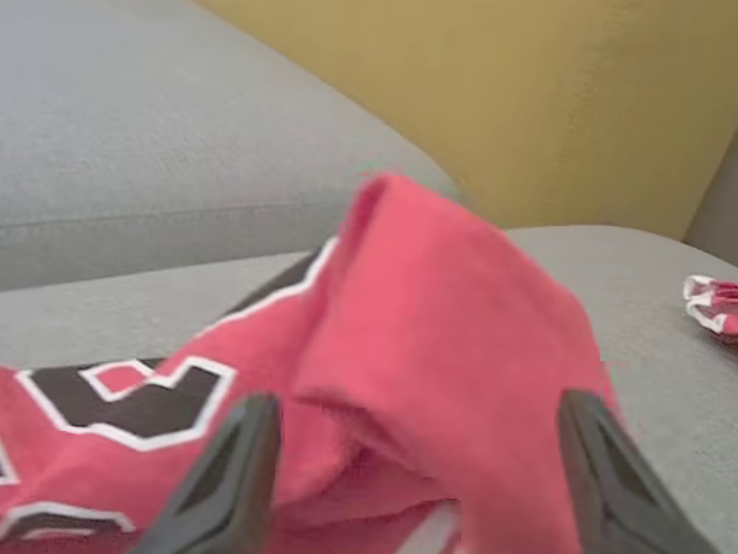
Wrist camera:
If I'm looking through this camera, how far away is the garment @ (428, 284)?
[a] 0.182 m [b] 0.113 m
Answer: [b]
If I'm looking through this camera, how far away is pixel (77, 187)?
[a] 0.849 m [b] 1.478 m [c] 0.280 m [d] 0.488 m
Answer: [d]
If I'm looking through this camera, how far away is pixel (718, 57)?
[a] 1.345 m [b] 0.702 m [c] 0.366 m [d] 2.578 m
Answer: [b]
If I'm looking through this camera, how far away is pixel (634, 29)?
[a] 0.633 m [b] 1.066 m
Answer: [a]
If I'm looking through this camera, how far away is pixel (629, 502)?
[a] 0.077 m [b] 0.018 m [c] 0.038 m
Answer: [a]
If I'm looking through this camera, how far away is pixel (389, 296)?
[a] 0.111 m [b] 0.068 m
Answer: [a]
